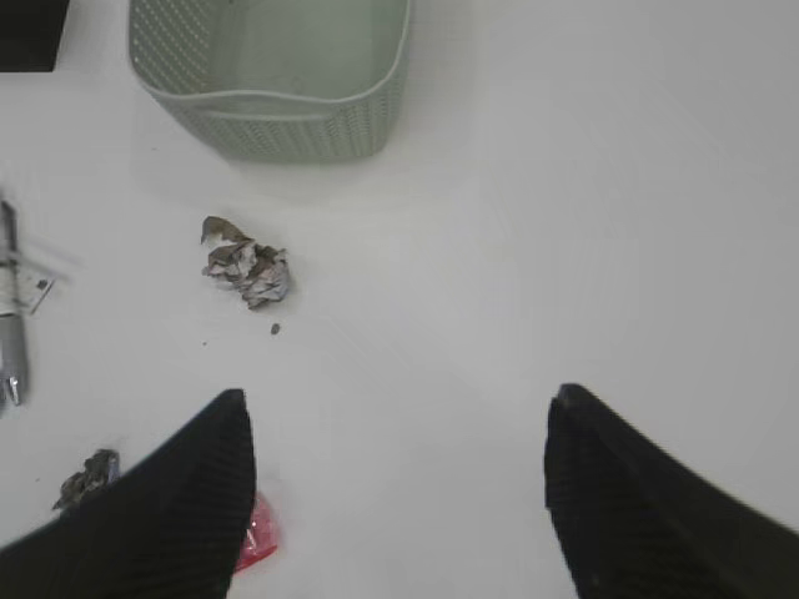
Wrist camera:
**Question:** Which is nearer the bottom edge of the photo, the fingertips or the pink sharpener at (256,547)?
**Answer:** the pink sharpener at (256,547)

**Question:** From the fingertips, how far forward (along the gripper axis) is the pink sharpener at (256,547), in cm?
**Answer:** 13.6

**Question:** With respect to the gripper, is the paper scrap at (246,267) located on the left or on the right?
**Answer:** left

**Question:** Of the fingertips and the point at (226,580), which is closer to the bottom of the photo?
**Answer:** the point at (226,580)

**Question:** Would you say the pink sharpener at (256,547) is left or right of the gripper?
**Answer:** left

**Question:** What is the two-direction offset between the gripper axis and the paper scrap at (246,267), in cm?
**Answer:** 8.6 left, 7.5 down

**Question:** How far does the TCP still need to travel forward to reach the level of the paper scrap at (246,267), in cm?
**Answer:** 24.0

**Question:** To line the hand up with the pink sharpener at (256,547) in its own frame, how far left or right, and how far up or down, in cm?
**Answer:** 7.1 left, 18.8 down

